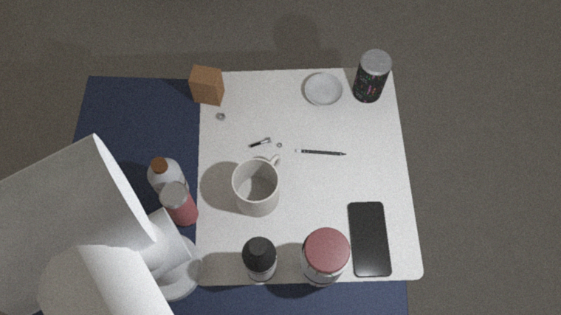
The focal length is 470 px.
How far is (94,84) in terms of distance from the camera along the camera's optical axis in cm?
109.1

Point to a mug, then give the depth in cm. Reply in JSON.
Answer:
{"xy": [257, 186], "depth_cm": 98.7}

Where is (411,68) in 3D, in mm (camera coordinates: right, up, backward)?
(555, 378, -2014)

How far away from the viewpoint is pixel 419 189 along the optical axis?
179.3 centimetres

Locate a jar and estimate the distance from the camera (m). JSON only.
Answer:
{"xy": [324, 257], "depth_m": 0.790}

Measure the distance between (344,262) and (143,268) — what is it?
50.2 cm

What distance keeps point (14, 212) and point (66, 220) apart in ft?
0.112

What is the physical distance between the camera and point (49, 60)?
6.620ft

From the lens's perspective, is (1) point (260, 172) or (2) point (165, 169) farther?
(1) point (260, 172)

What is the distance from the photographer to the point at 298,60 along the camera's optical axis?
2027 millimetres

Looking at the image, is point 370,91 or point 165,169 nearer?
point 165,169

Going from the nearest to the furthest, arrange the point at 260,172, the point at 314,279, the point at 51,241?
the point at 51,241
the point at 314,279
the point at 260,172

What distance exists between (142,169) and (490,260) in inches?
50.74

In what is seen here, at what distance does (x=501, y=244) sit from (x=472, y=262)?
0.130m

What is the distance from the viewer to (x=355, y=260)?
923 millimetres

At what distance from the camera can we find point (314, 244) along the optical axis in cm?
79.9

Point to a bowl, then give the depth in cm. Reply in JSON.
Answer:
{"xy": [324, 89], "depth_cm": 108.4}

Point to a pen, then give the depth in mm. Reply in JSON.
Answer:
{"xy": [319, 152], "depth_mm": 1016}

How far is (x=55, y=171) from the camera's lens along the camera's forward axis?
1.042 ft

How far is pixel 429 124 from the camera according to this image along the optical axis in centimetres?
190.6

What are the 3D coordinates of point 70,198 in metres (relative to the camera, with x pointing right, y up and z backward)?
(-0.140, -0.027, -0.308)
